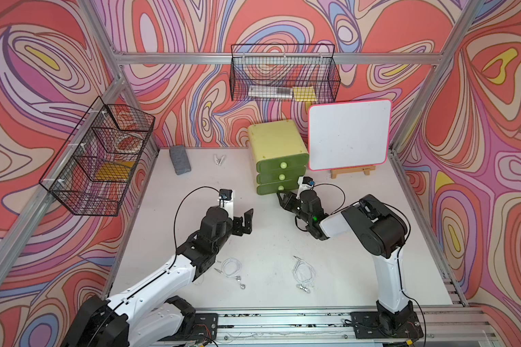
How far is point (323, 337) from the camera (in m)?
0.74
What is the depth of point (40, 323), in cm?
62.4
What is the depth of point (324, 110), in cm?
98.0
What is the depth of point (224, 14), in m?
0.82
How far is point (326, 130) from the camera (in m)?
1.00
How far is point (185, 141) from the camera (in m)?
1.23
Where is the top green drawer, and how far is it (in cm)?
(285, 162), 90.5 cm
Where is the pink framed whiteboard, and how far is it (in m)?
(347, 137), 1.034 m
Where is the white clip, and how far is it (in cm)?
(218, 161), 114.3 cm
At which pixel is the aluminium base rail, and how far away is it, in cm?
(247, 336), 73.7 cm
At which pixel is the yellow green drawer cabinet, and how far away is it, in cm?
(278, 147), 93.0 cm
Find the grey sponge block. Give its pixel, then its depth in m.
(182, 164), 1.141 m
